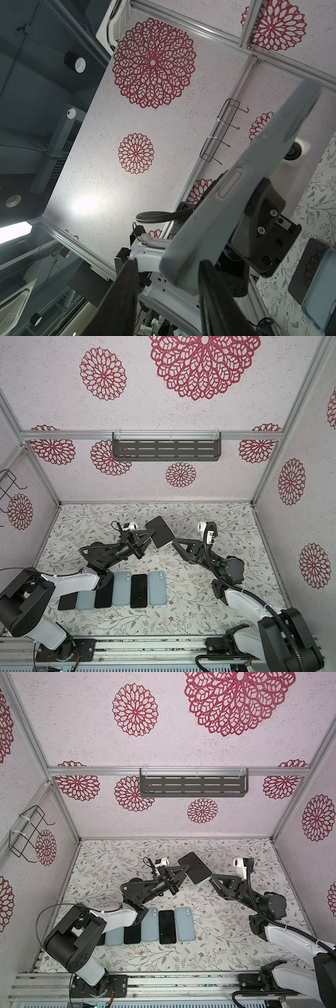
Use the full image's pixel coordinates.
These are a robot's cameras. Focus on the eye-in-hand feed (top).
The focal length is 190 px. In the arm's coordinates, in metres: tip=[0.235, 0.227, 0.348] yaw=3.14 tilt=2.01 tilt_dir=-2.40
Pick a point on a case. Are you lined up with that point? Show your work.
Case: at (236, 200)
Where the gripper would land if lowered straight down: (171, 273)
Offset right in the image ≈ 0.045 m
Offset up in the image ≈ -0.010 m (as if seen from straight overhead; perspective puts the point's pixel above the landing spot)
Image right, in the arm's axes = (cos(yaw), sin(yaw)) = (cos(3.14), sin(3.14)) = (-1.000, 0.002)
Image up, in the arm's axes = (-sin(yaw), cos(yaw)) = (-0.002, -1.000)
Move = offset right × image right + offset up × image up = 0.045 × (-1.000, 0.002) + (-0.010) × (-0.002, -1.000) = (-0.045, 0.010) m
New position = tip + move = (0.235, 0.227) + (-0.045, 0.010) = (0.190, 0.237) m
Length of the move = √((-0.045)² + 0.010²) = 0.046 m
Lined up (within 0.02 m)? 0.046 ≥ 0.02, so no
